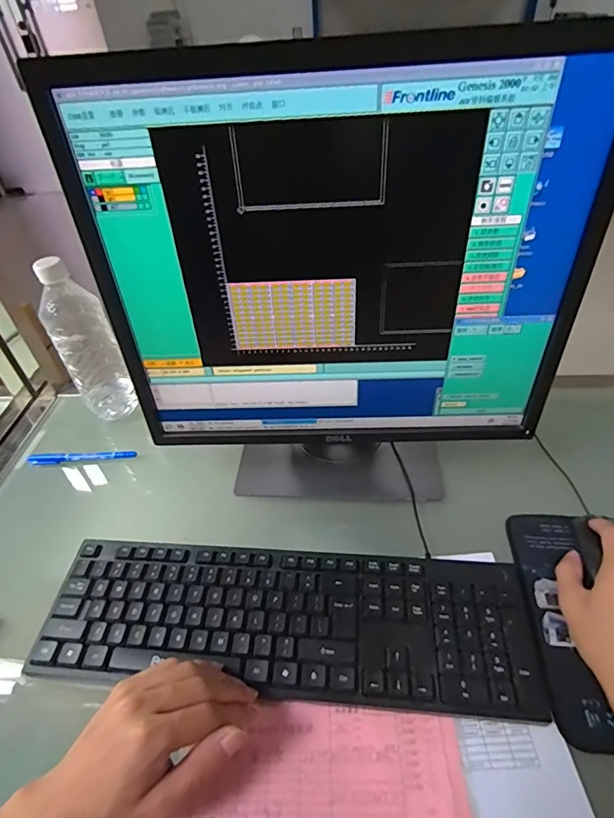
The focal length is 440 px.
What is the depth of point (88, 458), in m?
0.573
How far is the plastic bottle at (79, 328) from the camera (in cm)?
58.4
